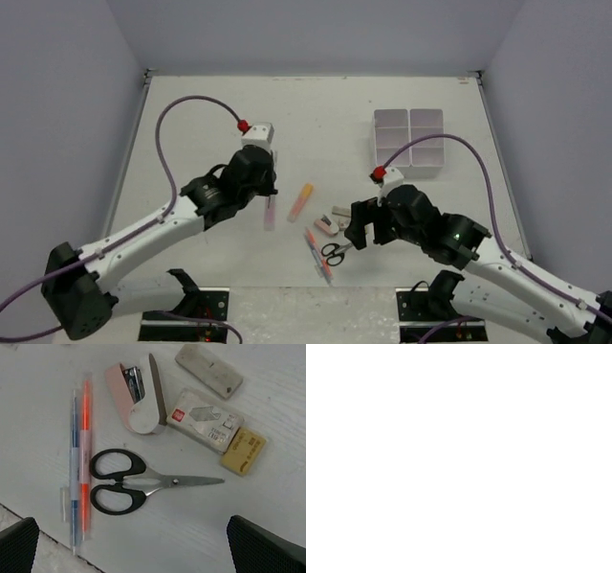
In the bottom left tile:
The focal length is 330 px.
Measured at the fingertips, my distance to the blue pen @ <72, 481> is 165 millimeters.
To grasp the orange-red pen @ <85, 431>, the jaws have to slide left.
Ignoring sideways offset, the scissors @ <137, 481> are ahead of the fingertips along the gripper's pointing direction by 100 millimeters.
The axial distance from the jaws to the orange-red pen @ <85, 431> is 139 millimeters.
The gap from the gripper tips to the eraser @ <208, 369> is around 158 millimeters.
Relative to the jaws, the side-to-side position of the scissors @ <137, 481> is 3 millimeters right.
